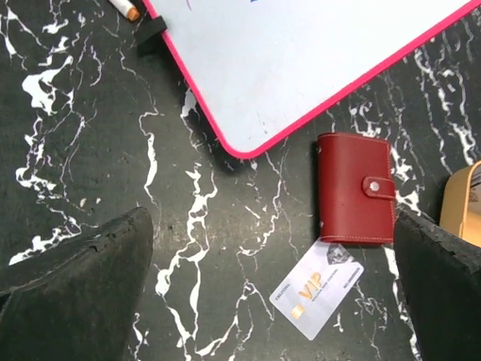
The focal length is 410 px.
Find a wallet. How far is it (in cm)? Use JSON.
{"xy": [356, 184], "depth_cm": 38.8}
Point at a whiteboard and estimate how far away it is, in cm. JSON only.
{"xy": [295, 13], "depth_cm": 31.0}
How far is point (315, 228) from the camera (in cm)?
38.7
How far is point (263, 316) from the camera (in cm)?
34.9
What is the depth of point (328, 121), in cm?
42.7
